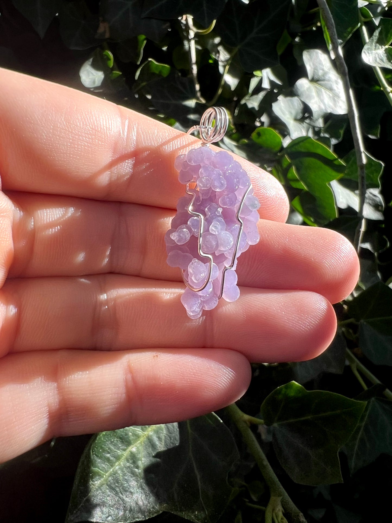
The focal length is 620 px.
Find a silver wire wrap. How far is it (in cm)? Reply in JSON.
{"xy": [206, 140], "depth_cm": 14.0}
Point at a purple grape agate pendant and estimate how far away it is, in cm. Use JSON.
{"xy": [212, 218], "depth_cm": 13.5}
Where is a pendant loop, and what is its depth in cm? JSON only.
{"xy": [208, 126], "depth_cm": 14.1}
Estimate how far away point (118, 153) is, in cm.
13.6
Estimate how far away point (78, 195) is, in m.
0.137
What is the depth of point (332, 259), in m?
0.138
